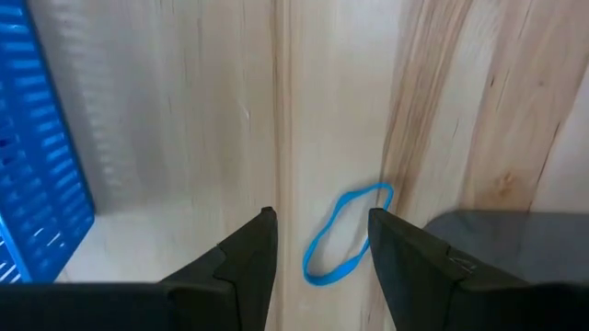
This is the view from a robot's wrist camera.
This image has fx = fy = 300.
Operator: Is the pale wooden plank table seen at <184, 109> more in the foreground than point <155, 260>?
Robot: Yes
